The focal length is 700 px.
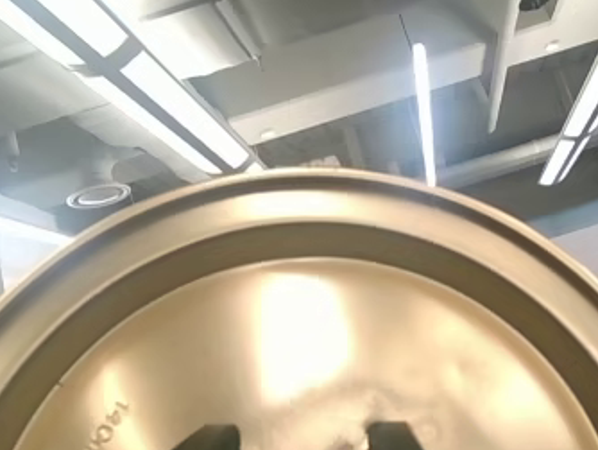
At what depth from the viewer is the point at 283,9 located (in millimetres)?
2454

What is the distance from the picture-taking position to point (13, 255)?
4.05m

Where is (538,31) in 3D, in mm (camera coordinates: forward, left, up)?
(4149, -1431, 1158)

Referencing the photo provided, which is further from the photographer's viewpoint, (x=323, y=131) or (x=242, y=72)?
(x=323, y=131)

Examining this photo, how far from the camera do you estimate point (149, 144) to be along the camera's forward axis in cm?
356.4

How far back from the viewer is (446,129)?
5195 millimetres

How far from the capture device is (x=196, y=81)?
3.45m

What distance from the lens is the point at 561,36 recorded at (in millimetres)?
4284

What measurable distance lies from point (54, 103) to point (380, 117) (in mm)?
2532

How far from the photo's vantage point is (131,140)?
3.49 m

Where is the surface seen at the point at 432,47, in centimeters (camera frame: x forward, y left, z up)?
(398.6, -75.9, 99.6)

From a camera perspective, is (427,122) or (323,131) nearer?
(427,122)

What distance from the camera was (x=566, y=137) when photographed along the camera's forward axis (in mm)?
4315

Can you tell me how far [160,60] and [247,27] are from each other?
33.7 centimetres

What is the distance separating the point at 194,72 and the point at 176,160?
999 mm

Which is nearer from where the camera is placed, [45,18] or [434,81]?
[45,18]

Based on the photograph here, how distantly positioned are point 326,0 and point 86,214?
2419 mm

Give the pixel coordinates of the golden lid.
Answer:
[290, 443]
